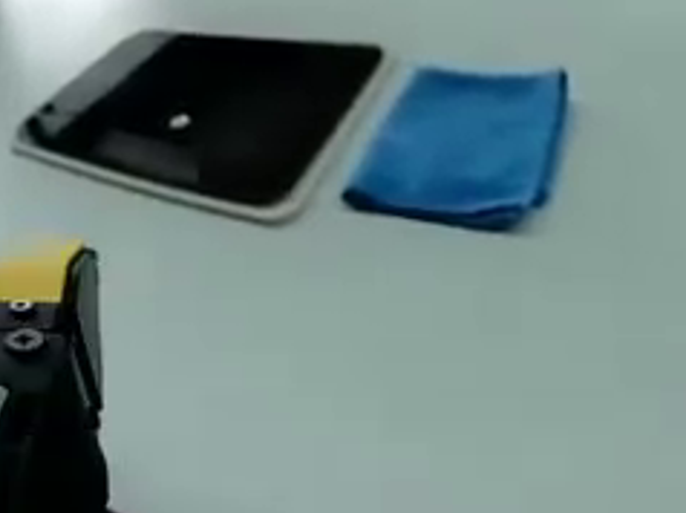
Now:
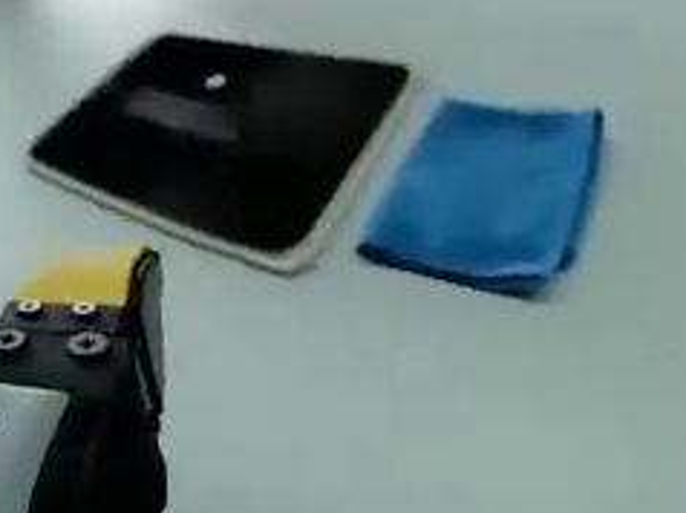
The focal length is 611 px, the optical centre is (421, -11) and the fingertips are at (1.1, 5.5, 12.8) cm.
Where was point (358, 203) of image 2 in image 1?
[340, 159]
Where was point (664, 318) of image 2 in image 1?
[639, 246]
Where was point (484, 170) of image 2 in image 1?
[458, 126]
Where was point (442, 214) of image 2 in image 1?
[420, 164]
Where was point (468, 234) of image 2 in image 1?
[445, 180]
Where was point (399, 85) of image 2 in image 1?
[373, 63]
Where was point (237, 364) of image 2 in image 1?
[227, 307]
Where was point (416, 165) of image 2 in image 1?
[395, 124]
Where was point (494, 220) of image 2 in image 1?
[469, 167]
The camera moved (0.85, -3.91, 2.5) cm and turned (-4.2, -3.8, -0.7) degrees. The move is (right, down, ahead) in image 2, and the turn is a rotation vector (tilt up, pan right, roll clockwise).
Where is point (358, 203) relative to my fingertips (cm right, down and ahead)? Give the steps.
In image 1: (340, 159)
Lens distortion: small
Corrected for the turn = (340, 159) rotated by (4.2, 3.8, 0.7) degrees = (380, 110)
Shift in y = 110 - 203 = -93 px
Pixels from centre = 110 - (-11) = 121 px
Depth = (focal length · move down - pixels from centre · move ahead) / shift = (611 · (-3.91) - 121 · 2.5) / (-93) = (-2389.01 - 302.5) / (-93) = -2691.51 / (-93) = 28.9 cm
Right of the camera ≈ -3.1 cm
Down from the camera ≈ 10.6 cm
Offset = (right, down, depth) - fingertips = (-3.1, 10.6, 28.9) - (1.1, 5.5, 12.8) = (-4.2, 5.1, 16.1) cm
Between the fingers? no
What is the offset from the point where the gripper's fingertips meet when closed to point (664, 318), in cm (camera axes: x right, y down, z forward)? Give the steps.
In image 1: (639, 246)
Lens distortion: too large to triangulate
Estimated depth ≈ 20.4 cm
Right of the camera ≈ 9.7 cm
Down from the camera ≈ 13.1 cm
Offset = (right, down, depth) - fingertips = (9.7, 13.1, 20.4) - (1.1, 5.5, 12.8) = (8.6, 7.6, 7.6) cm
Between the fingers? no
